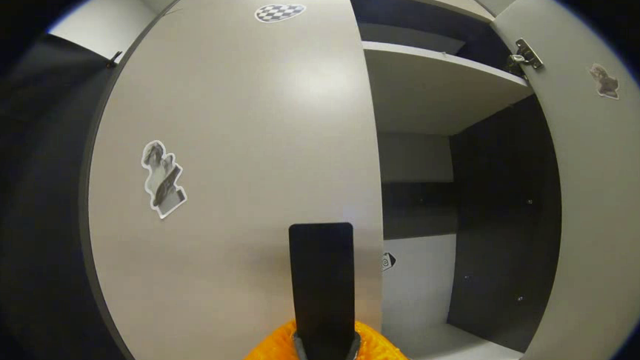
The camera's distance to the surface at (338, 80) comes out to 0.168 metres.
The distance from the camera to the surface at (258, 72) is 0.166 metres.
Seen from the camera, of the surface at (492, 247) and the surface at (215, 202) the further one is the surface at (492, 247).
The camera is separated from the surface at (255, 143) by 0.155 metres.
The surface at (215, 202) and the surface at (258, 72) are 0.116 metres apart.
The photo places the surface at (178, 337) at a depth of 0.126 metres.
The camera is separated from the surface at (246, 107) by 0.160 metres.
